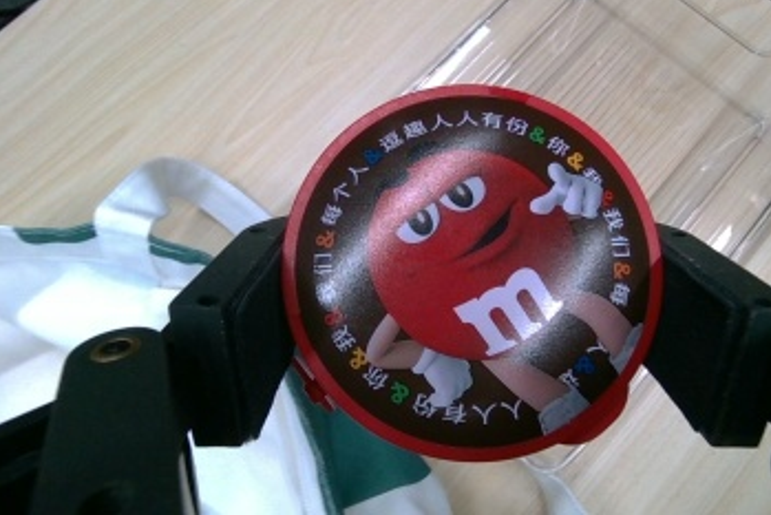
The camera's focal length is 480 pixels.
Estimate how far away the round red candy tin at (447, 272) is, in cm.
8.6
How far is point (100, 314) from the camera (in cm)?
23.1
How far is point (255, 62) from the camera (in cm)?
31.1
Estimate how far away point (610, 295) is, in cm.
8.5
